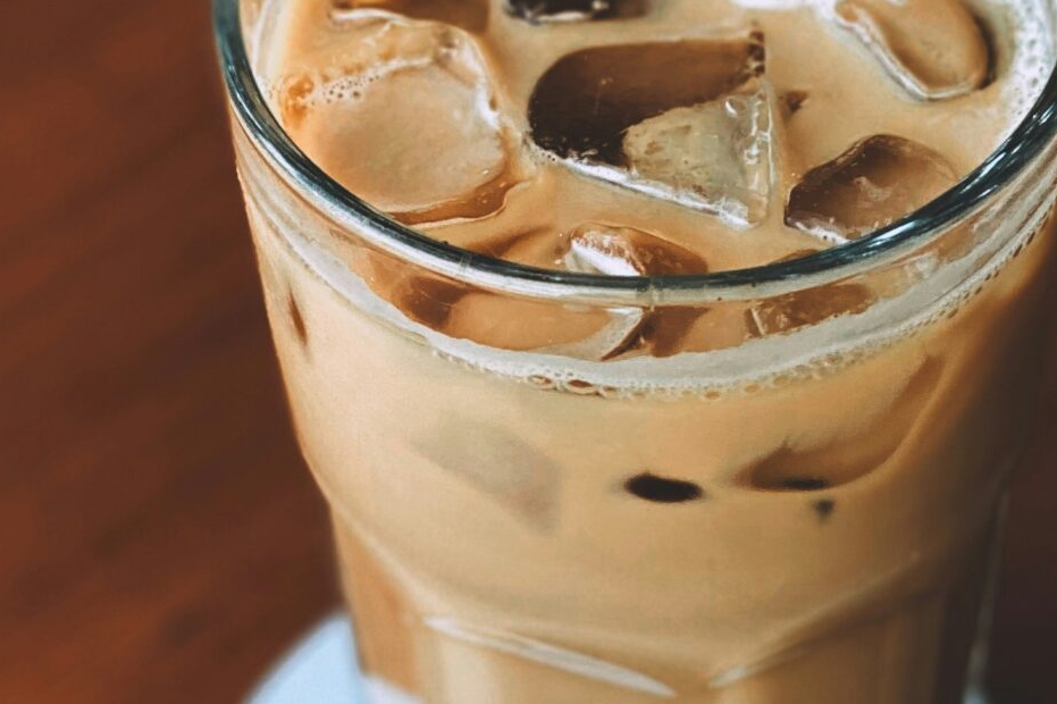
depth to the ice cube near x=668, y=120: 42cm.
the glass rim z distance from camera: 38cm.
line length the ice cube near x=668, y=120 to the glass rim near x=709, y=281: 4cm.
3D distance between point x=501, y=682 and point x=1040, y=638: 10cm.
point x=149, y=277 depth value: 55cm.
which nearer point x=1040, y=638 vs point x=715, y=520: Point x=715, y=520.
